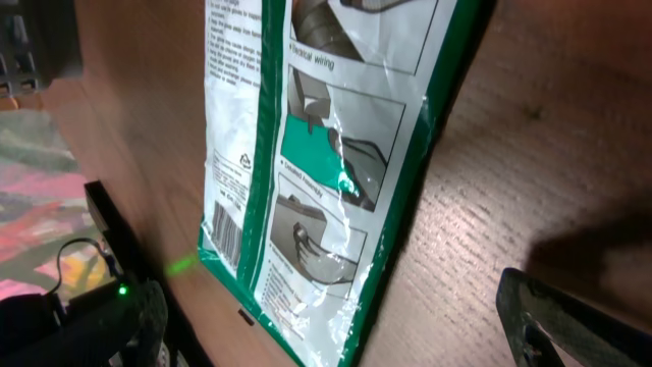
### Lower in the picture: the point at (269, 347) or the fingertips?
The point at (269, 347).

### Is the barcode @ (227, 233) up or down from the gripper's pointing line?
Down.

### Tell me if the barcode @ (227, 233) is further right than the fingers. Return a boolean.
False

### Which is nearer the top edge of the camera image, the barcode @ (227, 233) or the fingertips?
The barcode @ (227, 233).

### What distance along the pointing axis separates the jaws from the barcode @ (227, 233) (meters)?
0.095 m.

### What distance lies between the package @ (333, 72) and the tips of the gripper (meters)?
0.072 m.

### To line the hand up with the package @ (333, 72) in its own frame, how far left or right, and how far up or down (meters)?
0.003 m to the right and 0.059 m up.

